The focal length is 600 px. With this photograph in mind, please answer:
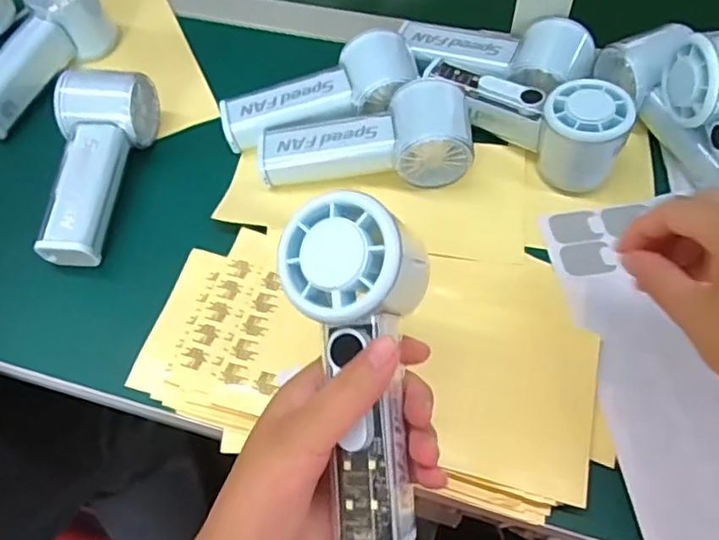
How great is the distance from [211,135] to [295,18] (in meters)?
0.259

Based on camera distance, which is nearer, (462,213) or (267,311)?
(267,311)

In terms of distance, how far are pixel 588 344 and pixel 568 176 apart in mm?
125

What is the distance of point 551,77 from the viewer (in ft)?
1.427

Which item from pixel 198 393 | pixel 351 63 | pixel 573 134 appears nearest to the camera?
pixel 198 393

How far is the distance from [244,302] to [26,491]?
340 mm

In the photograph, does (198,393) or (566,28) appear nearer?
(198,393)

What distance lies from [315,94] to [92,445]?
41.5cm

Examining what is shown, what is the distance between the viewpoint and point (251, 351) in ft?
1.210

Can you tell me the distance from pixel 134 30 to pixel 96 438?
15.71 inches

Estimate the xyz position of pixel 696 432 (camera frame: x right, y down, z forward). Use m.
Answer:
(0.190, 0.092, 0.337)

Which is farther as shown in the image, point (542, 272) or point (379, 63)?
point (379, 63)

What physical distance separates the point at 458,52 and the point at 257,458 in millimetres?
356

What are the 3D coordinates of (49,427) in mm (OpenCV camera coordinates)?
(-294, 150, 567)

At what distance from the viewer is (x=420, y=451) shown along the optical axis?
0.870 ft

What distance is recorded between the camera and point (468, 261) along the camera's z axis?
404 mm

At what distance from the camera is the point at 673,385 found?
0.351 metres

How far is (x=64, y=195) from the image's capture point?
41.8 centimetres

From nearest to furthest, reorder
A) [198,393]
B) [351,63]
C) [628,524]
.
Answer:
[628,524] → [198,393] → [351,63]

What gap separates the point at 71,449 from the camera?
0.584m

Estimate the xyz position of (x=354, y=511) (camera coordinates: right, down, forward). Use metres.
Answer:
(-0.002, 0.102, 0.253)

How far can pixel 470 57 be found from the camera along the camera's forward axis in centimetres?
46.5

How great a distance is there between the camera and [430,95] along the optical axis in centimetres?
43.0
